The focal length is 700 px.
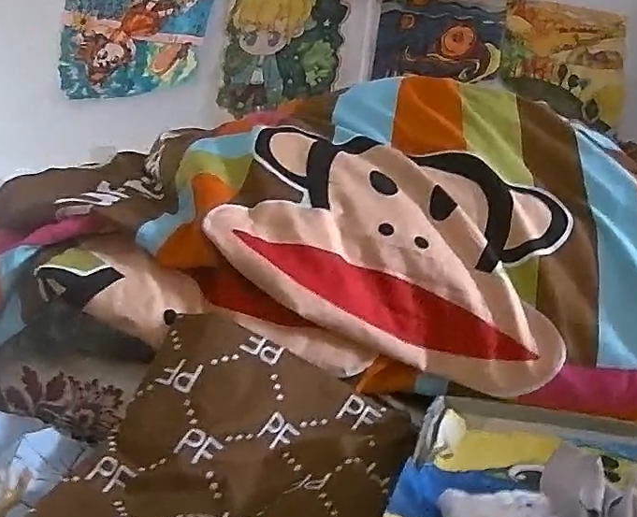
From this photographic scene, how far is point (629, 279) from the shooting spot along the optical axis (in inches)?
25.40

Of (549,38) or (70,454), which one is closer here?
(70,454)

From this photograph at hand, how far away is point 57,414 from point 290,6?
1076mm

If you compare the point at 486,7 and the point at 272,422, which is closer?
the point at 272,422

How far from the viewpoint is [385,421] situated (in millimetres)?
607

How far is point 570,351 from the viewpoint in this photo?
2.028 ft

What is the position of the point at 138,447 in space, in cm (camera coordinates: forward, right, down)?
(53.1, -14.6, 14.3)

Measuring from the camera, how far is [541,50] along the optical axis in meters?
1.393

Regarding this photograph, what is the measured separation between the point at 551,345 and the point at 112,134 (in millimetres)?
1182

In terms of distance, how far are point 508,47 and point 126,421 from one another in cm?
116.4

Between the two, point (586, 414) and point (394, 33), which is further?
point (394, 33)

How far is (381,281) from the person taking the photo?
64.6 cm

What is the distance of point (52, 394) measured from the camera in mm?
648

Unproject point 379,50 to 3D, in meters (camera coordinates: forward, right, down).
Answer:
(1.434, 0.114, -0.442)

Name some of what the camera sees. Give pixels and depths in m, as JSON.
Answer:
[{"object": "monkey-face pillow", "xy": [426, 255], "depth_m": 0.655}]

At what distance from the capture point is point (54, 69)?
1.522 meters

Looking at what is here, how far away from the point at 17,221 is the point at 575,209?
0.581m

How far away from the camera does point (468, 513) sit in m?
0.445
